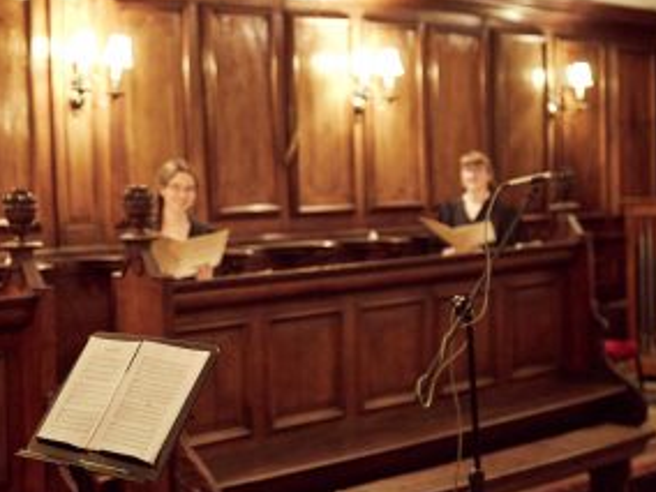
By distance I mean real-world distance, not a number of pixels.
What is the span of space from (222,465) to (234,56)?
457cm

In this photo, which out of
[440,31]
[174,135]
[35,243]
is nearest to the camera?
[35,243]

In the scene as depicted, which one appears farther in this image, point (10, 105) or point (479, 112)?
point (479, 112)

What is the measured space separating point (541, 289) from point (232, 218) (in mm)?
2623

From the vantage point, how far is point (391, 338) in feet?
21.6

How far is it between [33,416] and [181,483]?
0.74 metres

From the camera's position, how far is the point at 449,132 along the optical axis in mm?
11154

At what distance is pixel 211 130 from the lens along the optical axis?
30.5 feet

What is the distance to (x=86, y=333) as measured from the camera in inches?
316

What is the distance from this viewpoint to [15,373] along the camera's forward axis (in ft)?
15.9

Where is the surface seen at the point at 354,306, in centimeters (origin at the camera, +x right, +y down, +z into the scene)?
(12, 29, 637)

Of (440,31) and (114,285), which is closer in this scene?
(114,285)

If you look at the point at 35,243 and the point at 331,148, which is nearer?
the point at 35,243

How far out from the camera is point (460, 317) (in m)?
4.47

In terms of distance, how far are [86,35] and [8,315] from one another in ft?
13.0

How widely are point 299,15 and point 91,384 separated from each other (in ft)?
22.8

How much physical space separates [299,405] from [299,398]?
3cm

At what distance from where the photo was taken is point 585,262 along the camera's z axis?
25.6ft

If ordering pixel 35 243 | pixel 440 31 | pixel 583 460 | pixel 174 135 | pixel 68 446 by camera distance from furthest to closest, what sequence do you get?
pixel 440 31 → pixel 174 135 → pixel 583 460 → pixel 35 243 → pixel 68 446

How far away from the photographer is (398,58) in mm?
10548

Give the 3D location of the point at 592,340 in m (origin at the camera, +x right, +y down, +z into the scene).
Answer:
(1.51, 0.55, 7.80)

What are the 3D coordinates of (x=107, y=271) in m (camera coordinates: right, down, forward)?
(-1.36, 0.16, 8.12)

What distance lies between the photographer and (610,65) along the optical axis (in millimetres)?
12903
